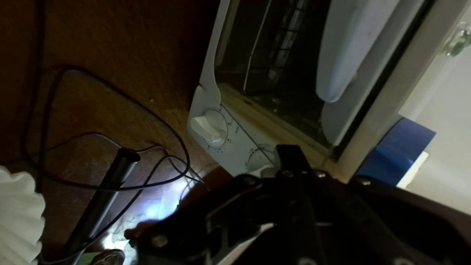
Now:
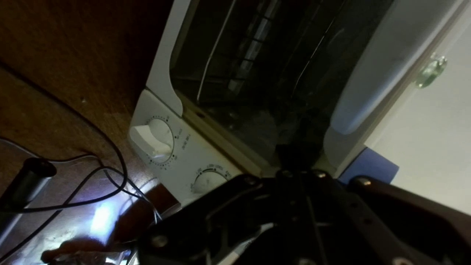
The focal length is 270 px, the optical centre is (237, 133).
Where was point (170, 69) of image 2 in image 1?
[216, 65]
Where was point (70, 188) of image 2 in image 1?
[144, 175]
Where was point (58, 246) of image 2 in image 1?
[135, 226]
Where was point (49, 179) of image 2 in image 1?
[136, 163]
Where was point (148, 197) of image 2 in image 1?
[204, 180]
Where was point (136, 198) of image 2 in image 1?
[193, 184]
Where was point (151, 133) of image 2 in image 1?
[208, 122]
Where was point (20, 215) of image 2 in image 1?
[117, 193]
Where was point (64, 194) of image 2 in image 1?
[140, 180]
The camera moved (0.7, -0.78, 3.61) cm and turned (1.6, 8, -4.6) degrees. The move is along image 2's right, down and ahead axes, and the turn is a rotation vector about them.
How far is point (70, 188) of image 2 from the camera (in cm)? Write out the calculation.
Match in image 1: (144, 175)
Lens distortion: small
Corrected for the turn = (144, 175) rotated by (-1.6, -8, 4.6) degrees = (95, 176)
Parallax in x = 95 − 70 = 25 px
Pixels from centre = 95 − 237 = -142 px
Depth = (focal length × move right − pixels from centre × move ahead) / parallax = (270 × 0.7 − (-142) × 3.61) / 25 = (189 − (-512.62)) / 25 = 701.62 / 25 = 28.1 cm
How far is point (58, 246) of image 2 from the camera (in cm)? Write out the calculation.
Match in image 1: (135, 226)
Lens distortion: small
Corrected for the turn = (135, 226) rotated by (-1.6, -8, 4.6) degrees = (80, 230)
Parallax in x = 80 − 58 = 22 px
Pixels from centre = 80 − 237 = -157 px
Depth = (focal length × move right − pixels from centre × move ahead) / parallax = (270 × 0.7 − (-157) × 3.61) / 22 = (189 − (-566.77)) / 22 = 755.77 / 22 = 34.4 cm
